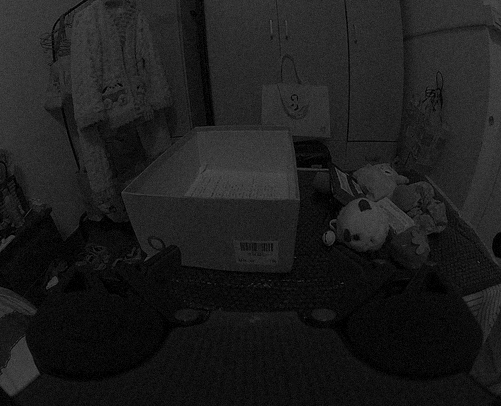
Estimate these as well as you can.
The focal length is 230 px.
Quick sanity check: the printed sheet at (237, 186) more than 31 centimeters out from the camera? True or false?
True
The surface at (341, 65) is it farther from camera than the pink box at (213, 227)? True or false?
True
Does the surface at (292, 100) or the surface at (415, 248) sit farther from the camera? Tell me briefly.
I think the surface at (292, 100).
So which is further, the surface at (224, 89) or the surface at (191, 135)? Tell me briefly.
The surface at (224, 89) is deeper.
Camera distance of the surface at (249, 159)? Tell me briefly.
Depth: 48.7 centimeters.
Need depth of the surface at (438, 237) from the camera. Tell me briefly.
It's 28.4 centimeters away.
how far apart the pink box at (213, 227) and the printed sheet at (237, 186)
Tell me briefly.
Around 22.8 centimeters.
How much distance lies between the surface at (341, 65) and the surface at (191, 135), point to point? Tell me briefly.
I get 93.6 centimeters.
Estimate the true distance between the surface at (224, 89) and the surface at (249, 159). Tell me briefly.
The distance is about 74.4 centimeters.
